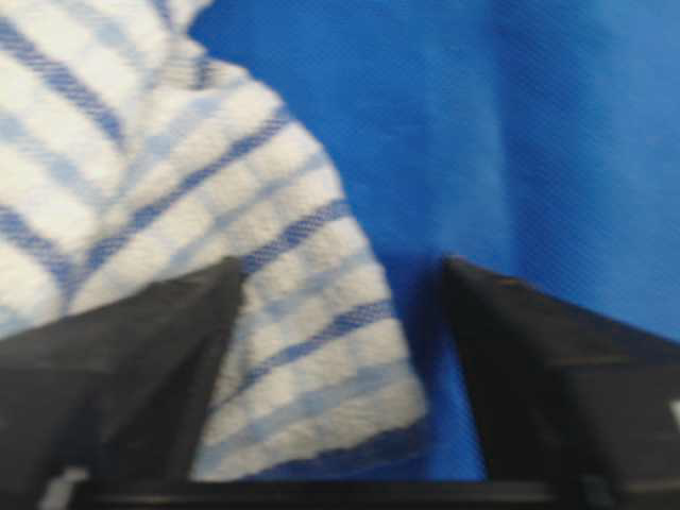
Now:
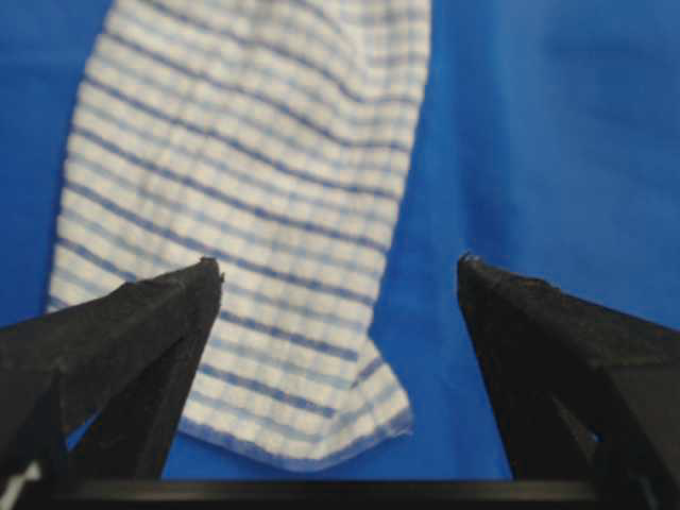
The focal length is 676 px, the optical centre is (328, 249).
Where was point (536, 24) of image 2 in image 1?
out of view
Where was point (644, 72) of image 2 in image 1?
out of view
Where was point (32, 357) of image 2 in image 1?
on the gripper
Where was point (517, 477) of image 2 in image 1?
on the gripper
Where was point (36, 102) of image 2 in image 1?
out of view
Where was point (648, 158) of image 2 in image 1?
out of view
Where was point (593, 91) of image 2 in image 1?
out of view
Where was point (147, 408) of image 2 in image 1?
on the gripper
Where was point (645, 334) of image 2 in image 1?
on the gripper
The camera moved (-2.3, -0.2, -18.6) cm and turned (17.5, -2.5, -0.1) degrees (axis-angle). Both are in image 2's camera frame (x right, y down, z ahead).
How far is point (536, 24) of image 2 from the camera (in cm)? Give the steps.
In image 1: out of view, so can't triangulate
Depth by eye ≈ 41.3 cm
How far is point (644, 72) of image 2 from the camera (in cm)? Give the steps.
In image 1: out of view, so can't triangulate
Depth by eye ≈ 40.3 cm
